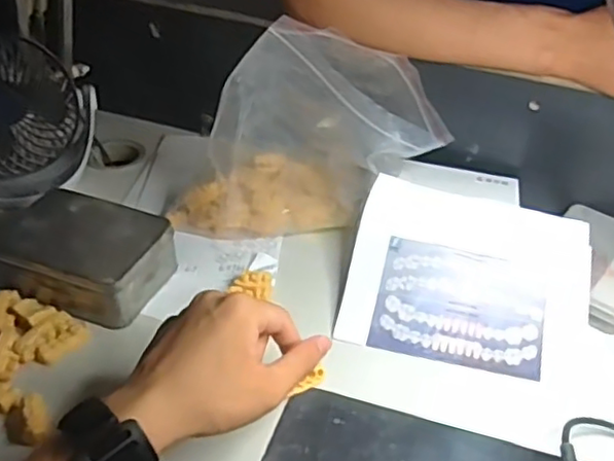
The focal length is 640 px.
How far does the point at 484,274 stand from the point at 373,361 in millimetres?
131

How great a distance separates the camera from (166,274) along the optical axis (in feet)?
1.900

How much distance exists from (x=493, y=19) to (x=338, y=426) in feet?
1.341

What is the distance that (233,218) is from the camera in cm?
62.0

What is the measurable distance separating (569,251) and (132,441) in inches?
16.10

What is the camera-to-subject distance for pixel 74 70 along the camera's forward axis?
71.1 cm

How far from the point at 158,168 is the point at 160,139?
5.7cm

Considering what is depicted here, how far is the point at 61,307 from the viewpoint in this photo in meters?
0.544

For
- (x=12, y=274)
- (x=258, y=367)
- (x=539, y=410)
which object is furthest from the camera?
(x=12, y=274)

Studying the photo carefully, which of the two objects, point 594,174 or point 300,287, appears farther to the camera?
point 594,174

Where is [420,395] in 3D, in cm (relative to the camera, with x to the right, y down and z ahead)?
(8.9, 12.9, 49.1)

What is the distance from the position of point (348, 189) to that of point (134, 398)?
336 millimetres

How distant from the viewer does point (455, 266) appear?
563mm

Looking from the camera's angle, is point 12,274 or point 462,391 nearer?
point 462,391

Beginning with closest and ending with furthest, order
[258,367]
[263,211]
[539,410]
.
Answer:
[258,367], [539,410], [263,211]

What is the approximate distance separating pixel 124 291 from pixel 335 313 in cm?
17.4

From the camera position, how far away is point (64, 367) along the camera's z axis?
19.87 inches

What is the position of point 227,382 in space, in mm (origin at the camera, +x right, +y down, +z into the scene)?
(-46, 89, 377)

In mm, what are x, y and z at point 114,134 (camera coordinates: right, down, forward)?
(-224, -113, 768)

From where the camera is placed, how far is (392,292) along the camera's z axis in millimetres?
555

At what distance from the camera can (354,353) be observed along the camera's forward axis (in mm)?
527

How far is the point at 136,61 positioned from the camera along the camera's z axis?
0.726 meters
